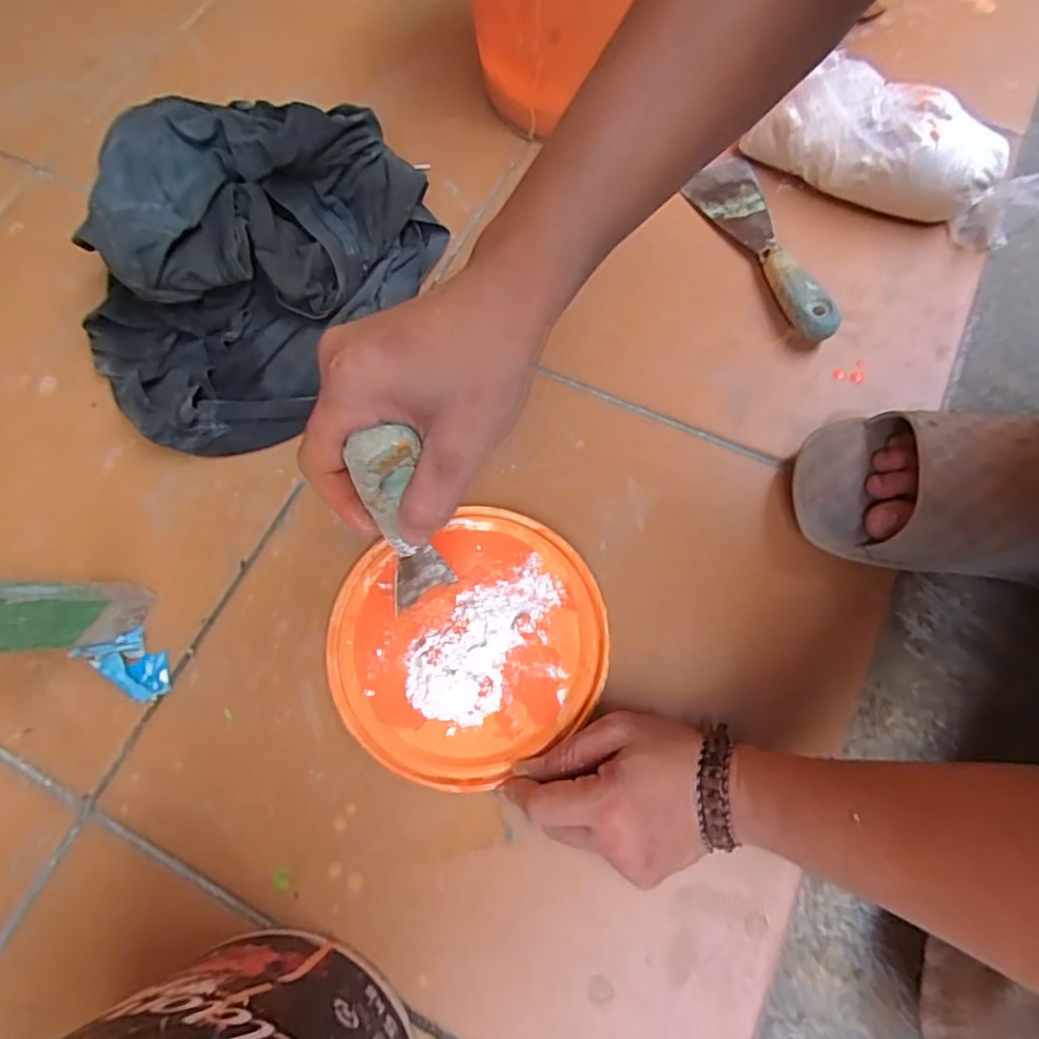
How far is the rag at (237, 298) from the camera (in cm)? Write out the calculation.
Opposite edges: (72, 241), (448, 241)
Real size across the line of sight ≈ 28.3 cm
Size in pixels = 448 - 72 = 376 px
Focal length ≈ 620 px
Depth = focal length × real size / size in pixels = 620 × 28.3 / 376 = 46.7 cm
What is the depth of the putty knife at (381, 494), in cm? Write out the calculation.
Opposite edges: (373, 427), (432, 589)
Real size across the line of sight ≈ 8.3 cm
Size in pixels = √((432 - 373)² + (589 - 427)²) = 172 px
Depth = focal length × real size / size in pixels = 620 × 8.3 / 172 = 29.9 cm
